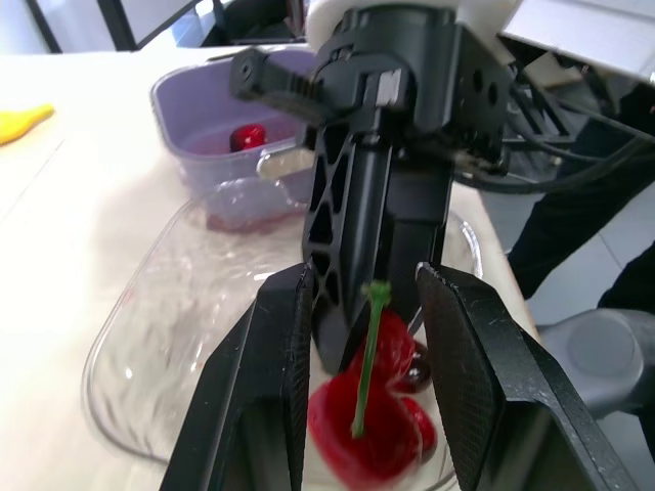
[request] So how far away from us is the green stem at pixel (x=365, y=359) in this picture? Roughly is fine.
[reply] About 0.10 meters.
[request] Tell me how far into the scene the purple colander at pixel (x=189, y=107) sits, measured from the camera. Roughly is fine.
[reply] About 0.35 meters.
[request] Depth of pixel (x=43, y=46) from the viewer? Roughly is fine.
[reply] About 0.95 meters.
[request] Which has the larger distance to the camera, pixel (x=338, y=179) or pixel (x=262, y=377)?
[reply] Pixel (x=338, y=179).
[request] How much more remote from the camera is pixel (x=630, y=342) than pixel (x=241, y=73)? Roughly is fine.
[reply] About 0.24 meters.
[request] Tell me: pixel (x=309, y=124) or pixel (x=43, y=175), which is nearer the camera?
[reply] Pixel (x=309, y=124).
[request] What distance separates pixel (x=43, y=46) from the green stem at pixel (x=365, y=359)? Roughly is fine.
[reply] About 1.21 meters.
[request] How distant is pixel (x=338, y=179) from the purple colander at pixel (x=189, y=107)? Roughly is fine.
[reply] About 0.28 meters.
